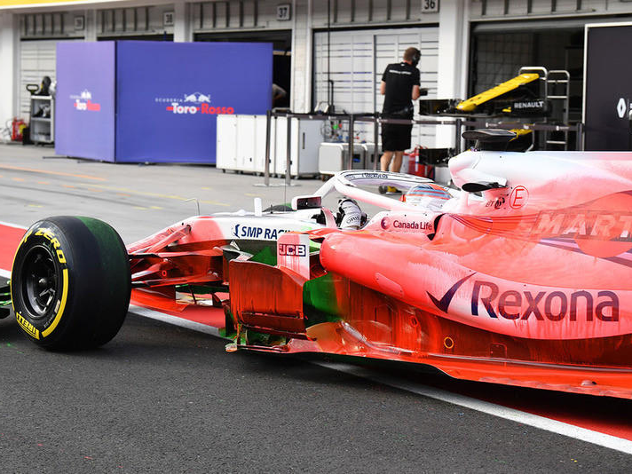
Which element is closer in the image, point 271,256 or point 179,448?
point 179,448

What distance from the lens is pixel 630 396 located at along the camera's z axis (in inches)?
157

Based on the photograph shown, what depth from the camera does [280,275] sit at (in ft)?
16.0

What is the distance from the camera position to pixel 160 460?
3.74 m

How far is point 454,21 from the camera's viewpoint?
59.2 ft

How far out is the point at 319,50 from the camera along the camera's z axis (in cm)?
2114

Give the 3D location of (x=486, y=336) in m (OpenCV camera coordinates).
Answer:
(0.78, 0.46, 4.43)

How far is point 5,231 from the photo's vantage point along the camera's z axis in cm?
1012

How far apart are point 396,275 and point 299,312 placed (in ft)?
1.89

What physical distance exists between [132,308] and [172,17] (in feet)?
62.5

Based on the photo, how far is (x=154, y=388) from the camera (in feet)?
15.5

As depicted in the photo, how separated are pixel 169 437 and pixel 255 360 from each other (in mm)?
1301

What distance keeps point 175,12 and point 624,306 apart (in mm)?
21809

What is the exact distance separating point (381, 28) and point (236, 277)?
15.6 m

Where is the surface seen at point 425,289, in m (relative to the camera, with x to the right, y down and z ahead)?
(0.51, 0.24, 4.48)

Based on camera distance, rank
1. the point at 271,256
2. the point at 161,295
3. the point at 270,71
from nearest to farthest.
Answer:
the point at 271,256
the point at 161,295
the point at 270,71

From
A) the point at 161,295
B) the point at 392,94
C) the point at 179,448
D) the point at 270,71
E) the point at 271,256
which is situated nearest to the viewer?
the point at 179,448

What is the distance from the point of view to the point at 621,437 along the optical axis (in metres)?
4.03

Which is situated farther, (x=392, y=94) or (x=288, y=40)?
(x=288, y=40)

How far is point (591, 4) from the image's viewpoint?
1624 cm

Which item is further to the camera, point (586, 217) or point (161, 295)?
point (161, 295)

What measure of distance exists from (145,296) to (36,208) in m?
6.58

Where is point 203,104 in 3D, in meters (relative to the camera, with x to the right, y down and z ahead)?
(-2.30, -2.72, 19.79)
